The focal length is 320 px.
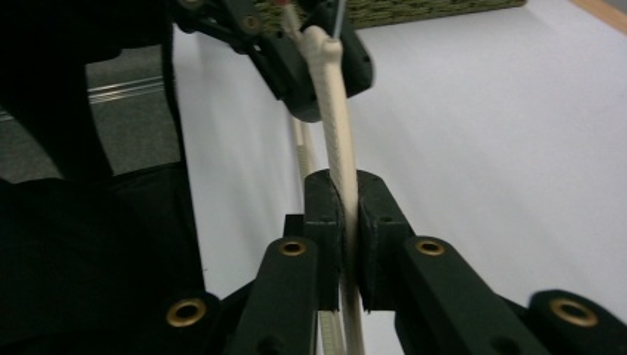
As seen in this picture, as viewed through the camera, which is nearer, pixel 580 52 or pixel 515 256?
pixel 515 256

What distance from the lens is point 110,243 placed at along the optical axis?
0.881 feet

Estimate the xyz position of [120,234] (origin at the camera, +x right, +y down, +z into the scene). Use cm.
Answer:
(-17.3, 5.2, 28.8)

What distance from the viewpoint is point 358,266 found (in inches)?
3.42

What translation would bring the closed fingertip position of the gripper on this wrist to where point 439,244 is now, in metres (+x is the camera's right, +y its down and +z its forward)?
(0.019, 0.008, -0.041)

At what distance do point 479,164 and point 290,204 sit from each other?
0.494 feet

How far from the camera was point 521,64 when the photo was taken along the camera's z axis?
0.331 m

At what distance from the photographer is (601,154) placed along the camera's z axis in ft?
0.853

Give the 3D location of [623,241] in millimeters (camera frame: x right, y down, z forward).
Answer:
(208, 43, 214)

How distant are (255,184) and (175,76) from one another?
0.505 feet

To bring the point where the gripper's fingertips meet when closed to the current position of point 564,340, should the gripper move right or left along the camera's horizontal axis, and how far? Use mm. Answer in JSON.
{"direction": "right", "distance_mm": 30}

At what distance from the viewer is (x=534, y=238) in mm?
213

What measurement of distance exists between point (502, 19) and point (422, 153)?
25.4 centimetres

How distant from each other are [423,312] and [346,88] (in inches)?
4.30

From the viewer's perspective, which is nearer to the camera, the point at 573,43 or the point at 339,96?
the point at 339,96

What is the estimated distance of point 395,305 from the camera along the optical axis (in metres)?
0.079

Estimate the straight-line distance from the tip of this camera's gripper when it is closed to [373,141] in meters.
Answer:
0.158

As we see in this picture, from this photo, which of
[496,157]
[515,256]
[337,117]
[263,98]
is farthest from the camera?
[263,98]

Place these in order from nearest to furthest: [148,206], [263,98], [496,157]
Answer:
[496,157] → [263,98] → [148,206]

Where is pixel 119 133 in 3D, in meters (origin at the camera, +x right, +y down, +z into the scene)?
(-0.710, -0.159, 1.171)

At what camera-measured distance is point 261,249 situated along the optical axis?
0.669 ft

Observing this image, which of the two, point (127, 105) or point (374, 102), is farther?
point (127, 105)

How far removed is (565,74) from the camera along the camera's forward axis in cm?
32.2

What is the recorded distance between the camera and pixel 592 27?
37.7 centimetres

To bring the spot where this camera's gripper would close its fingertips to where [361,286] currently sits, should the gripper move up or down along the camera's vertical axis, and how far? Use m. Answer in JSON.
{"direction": "down", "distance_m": 0.022}

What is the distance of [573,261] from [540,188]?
2.21 inches

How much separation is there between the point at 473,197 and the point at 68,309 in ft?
0.923
